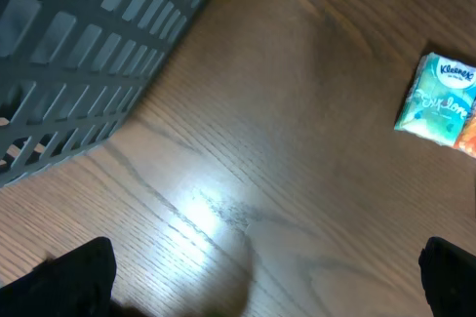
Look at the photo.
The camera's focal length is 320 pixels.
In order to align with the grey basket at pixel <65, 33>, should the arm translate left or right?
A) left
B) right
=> A
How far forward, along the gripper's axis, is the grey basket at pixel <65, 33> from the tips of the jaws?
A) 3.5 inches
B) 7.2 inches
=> A
